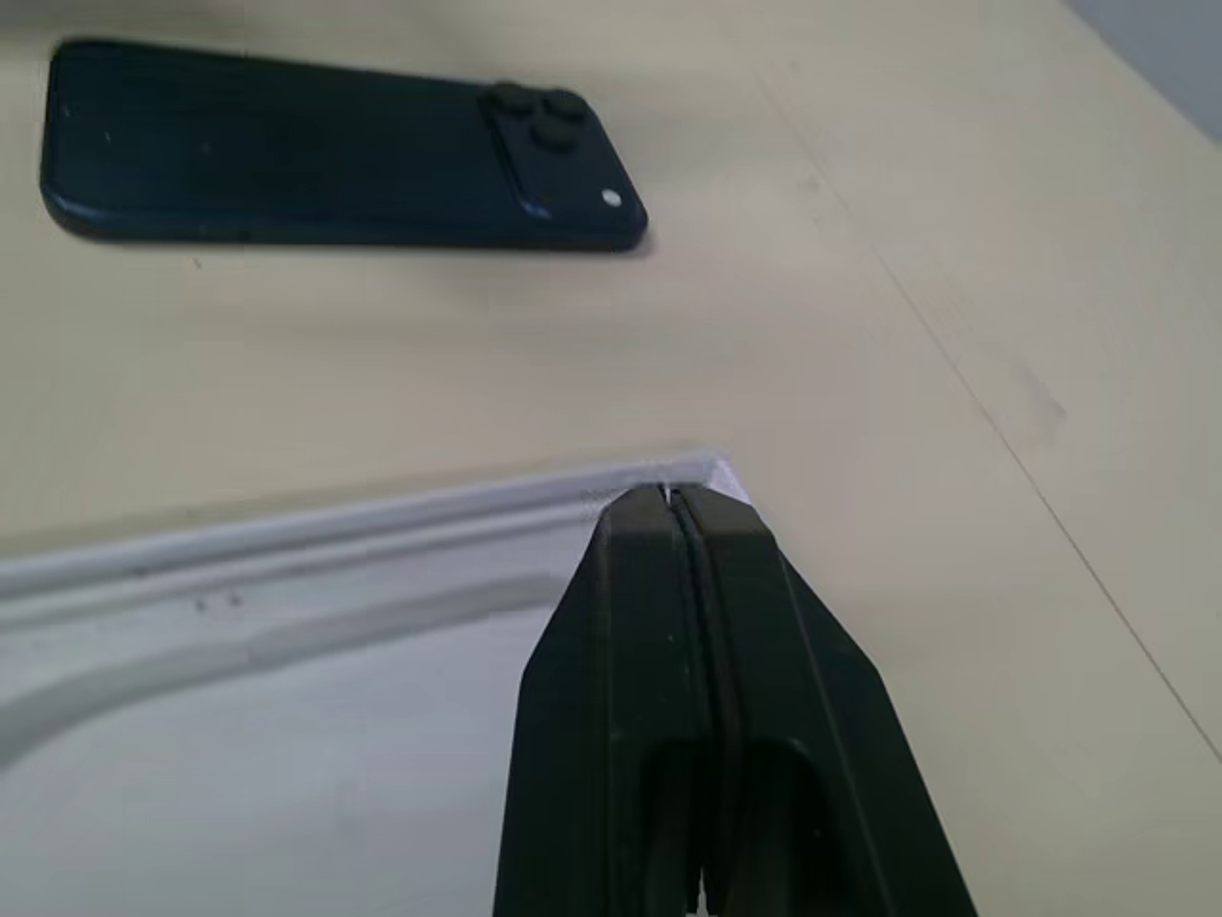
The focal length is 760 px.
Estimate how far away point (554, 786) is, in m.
0.056
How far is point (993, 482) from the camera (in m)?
0.245
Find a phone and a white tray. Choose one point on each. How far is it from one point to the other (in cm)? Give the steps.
Phone: at (256, 172), depth ≈ 20.3 cm
White tray: at (333, 740), depth ≈ 13.8 cm
Gap in the image plane ≈ 13.7 cm
Depth gap = 20.3 - 13.8 = 6.5 cm
Total distance = √(gap in the image plane² + depth gap²) = √(13.7² + 6.5²) = 15.2 cm
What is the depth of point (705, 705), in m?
0.060
